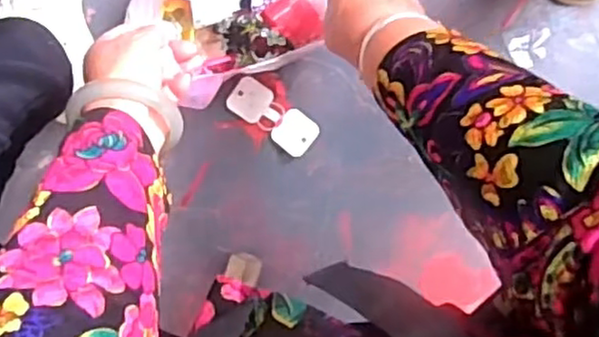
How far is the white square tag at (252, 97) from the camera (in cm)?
69.9
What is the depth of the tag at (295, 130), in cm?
70.2
